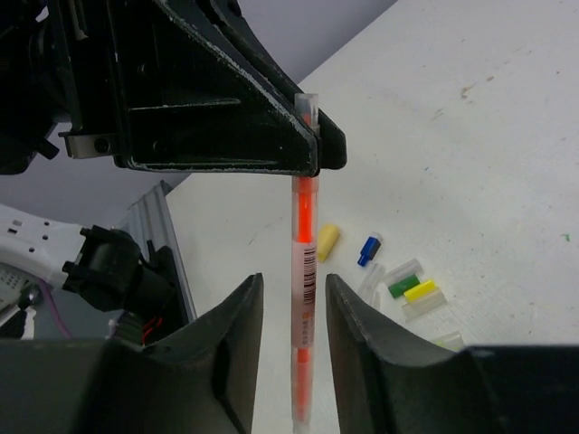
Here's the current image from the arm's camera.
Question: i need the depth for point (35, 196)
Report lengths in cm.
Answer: It's about 64.1 centimeters away.

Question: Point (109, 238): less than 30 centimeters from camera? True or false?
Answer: False.

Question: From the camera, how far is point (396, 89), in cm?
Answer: It's roughly 52.6 centimeters from the lens.

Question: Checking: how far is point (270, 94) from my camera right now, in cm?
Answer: Point (270, 94) sits about 11.5 centimeters away.

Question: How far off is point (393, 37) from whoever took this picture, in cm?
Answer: I'd say 60.2 centimeters.

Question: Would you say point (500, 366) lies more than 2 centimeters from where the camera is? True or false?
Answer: True.

